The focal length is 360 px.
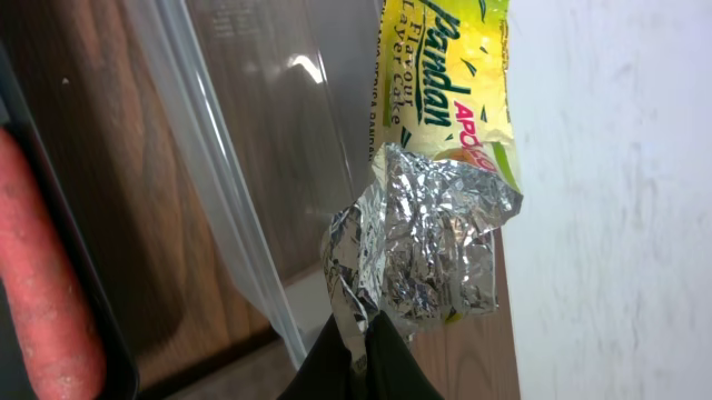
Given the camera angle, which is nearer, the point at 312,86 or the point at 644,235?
the point at 312,86

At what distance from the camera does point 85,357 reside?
0.170 meters

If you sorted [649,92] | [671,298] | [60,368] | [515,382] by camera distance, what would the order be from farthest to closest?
[515,382] → [671,298] → [649,92] → [60,368]

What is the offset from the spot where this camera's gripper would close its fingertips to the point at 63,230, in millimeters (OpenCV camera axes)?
(-139, -19, 75)

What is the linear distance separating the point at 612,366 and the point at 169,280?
0.463 meters

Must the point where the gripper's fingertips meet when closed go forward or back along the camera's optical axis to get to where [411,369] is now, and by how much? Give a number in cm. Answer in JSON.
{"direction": "back", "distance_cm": 3.2}

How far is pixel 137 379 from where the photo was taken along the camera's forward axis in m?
0.177

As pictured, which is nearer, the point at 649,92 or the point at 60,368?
the point at 60,368

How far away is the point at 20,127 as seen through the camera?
0.164 m

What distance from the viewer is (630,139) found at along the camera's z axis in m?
0.323

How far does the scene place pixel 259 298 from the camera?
253 millimetres

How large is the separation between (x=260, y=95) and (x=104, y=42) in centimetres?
8.8

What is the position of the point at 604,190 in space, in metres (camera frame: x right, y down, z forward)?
(0.242, -0.010, 0.352)

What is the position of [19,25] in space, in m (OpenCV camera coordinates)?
(-0.159, -0.082, 0.168)

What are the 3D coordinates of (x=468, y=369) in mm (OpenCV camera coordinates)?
(134, 206, 438)

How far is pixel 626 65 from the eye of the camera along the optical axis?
0.307 metres

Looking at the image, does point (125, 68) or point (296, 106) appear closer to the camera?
point (125, 68)

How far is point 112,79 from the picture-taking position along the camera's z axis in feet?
0.627

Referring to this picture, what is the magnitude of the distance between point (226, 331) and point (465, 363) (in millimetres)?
310

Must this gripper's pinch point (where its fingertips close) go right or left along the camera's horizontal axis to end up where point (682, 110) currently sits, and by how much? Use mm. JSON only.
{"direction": "right", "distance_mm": 264}

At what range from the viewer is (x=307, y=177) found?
0.880ft

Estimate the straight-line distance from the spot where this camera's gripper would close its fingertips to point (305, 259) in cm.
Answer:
17.9

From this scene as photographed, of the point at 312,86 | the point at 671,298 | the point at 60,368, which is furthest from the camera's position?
the point at 671,298

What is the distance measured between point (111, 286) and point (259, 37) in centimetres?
17.6

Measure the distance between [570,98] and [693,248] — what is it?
0.170m

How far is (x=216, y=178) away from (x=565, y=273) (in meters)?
0.388

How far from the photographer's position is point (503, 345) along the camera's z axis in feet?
1.596
